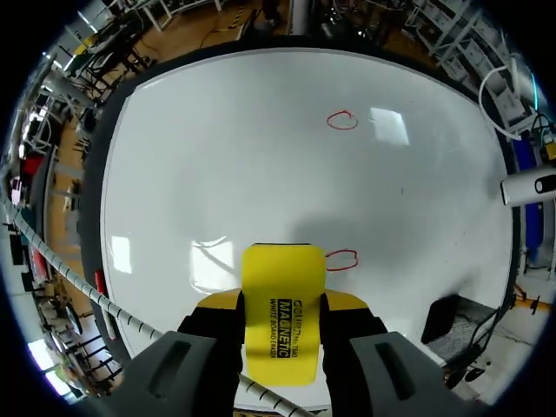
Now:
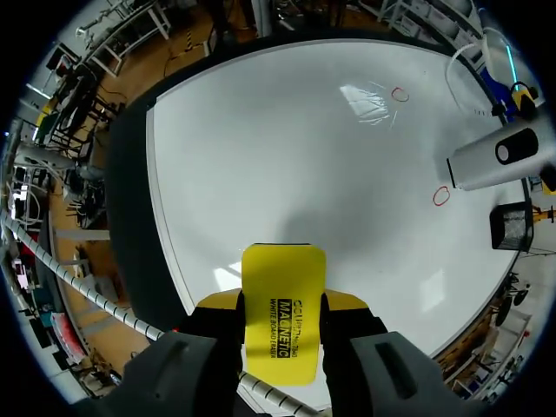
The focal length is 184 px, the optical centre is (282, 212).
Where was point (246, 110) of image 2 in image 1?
[172, 119]
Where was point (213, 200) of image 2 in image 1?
[129, 189]
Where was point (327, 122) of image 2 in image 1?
[222, 142]
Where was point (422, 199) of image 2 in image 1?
hidden
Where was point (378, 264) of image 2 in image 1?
hidden
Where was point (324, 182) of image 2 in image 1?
[193, 201]
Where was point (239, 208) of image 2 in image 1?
[139, 201]
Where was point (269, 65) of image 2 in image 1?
[215, 74]
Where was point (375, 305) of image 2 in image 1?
hidden
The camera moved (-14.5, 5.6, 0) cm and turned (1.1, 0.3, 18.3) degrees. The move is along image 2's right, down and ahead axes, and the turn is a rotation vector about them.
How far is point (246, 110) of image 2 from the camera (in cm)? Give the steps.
In image 1: (172, 119)
Lens distortion: too large to triangulate
Depth ≈ 20.2 cm
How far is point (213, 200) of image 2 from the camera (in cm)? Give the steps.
In image 1: (129, 189)
Lens distortion: too large to triangulate
Depth ≈ 19.4 cm
